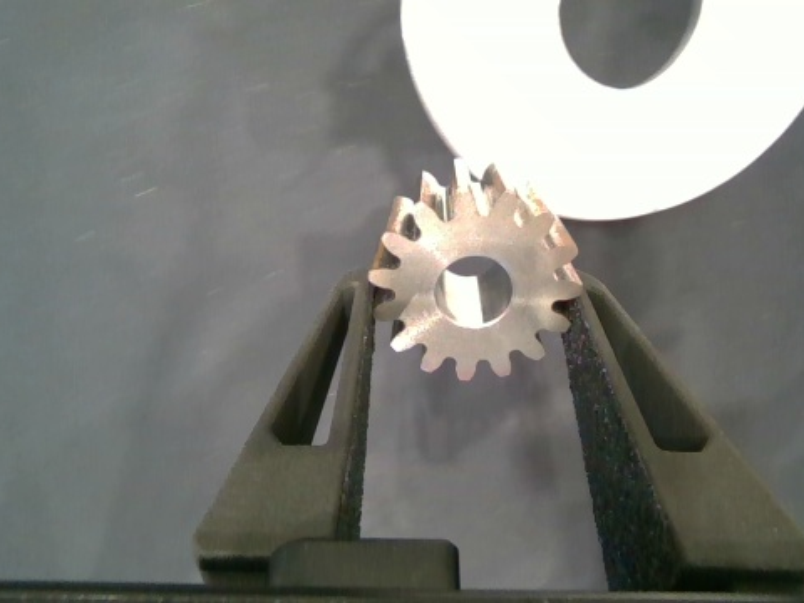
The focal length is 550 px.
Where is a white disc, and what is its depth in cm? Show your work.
Pixel: (622, 101)
Opposite edges: (426, 110), (799, 110)
Apparent size = 799 - 426 = 373 px
Actual size ≈ 12.6 cm
Depth = focal length · actual size / apparent size = 550 · 12.6 / 373 = 18.6 cm
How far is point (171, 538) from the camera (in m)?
0.259
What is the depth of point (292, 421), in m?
0.083
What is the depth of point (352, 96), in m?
0.188
